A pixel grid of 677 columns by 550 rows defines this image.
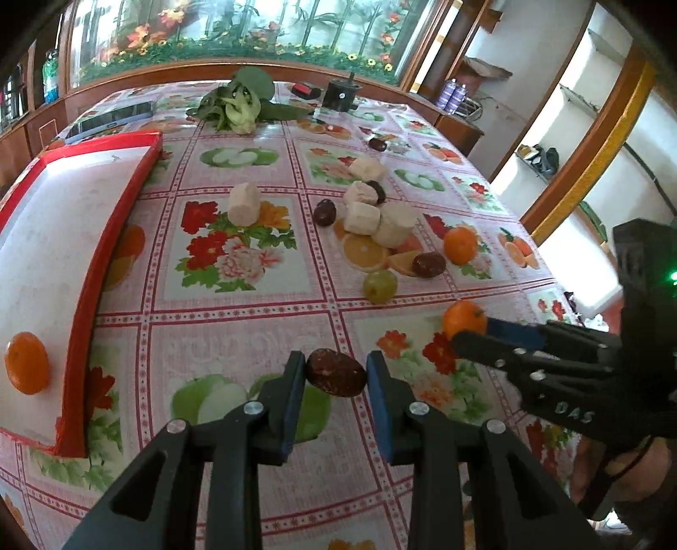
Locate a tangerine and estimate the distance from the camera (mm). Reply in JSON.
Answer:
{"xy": [463, 320], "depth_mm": 155}

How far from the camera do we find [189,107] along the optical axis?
0.29 m

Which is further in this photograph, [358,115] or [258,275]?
[358,115]

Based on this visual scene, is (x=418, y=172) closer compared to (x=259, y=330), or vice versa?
(x=259, y=330)

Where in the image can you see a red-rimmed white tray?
[63, 254]

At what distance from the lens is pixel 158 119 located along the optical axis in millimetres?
257

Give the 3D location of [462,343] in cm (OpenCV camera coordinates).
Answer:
(8.0, 3.3, 14.7)

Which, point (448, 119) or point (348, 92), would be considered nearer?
point (348, 92)

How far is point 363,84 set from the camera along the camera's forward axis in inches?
39.10

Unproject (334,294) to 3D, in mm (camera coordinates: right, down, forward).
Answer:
(0, 2, 176)

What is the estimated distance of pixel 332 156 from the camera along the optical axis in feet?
0.94

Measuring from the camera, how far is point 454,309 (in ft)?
0.53

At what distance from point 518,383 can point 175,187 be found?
0.29 m

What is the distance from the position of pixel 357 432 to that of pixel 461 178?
1.390ft

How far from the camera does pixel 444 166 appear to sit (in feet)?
1.27

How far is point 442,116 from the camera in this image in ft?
3.62

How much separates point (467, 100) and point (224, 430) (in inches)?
68.72

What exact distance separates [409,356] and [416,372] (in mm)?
12

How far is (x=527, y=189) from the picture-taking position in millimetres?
1005

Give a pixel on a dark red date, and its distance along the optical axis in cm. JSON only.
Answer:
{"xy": [337, 373], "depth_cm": 11.0}
